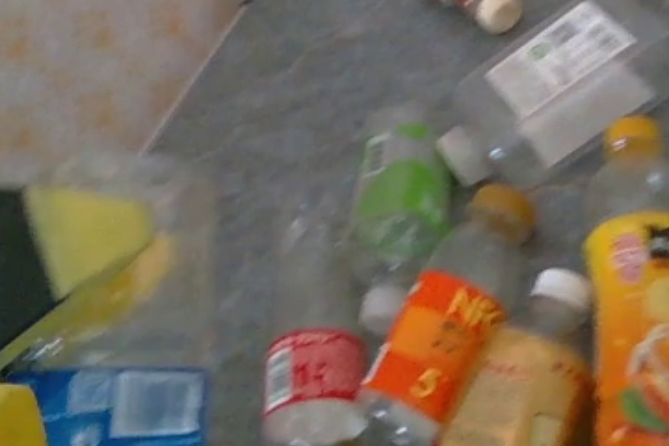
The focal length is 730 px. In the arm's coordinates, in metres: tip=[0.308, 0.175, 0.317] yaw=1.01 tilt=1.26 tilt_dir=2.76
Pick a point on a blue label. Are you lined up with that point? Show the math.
Blue label: at (123, 428)
Where the gripper would land, going straight down: below the image
Gap right in the image: about -0.145 m
Gap up in the image: about 0.054 m
Image right, in the arm's axes = (cos(yaw), sin(yaw)) = (cos(1.01), sin(1.01)) = (0.532, 0.847)
Image up, in the arm's axes = (-sin(yaw), cos(yaw)) = (-0.847, 0.532)
Move = gap right * image right + gap up * image up = -0.145 * (0.532, 0.847) + 0.054 * (-0.847, 0.532) = (-0.123, -0.094) m
New position = tip + move = (0.308, 0.175) + (-0.123, -0.094) = (0.185, 0.081) m
Distance to move = sqrt((-0.123)^2 + (-0.094)^2) = 0.155 m
Lined up (within 0.02 m)? 0.155 >= 0.02, so no
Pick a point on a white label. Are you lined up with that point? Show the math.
White label: at (586, 38)
Where the gripper would land, going straight down: below the image
Gap right in the image: about 0.005 m
Gap up in the image: about 0.344 m
Image right, in the arm's axes = (cos(yaw), sin(yaw)) = (cos(1.01), sin(1.01)) = (0.532, 0.847)
Image up, in the arm's axes = (-sin(yaw), cos(yaw)) = (-0.847, 0.532)
Move = gap right * image right + gap up * image up = 0.005 * (0.532, 0.847) + 0.344 * (-0.847, 0.532) = (-0.289, 0.187) m
New position = tip + move = (0.308, 0.175) + (-0.289, 0.187) = (0.019, 0.362) m
Distance to move = sqrt((-0.289)^2 + 0.187^2) = 0.344 m
Lined up (within 0.02 m)? 0.344 >= 0.02, so no
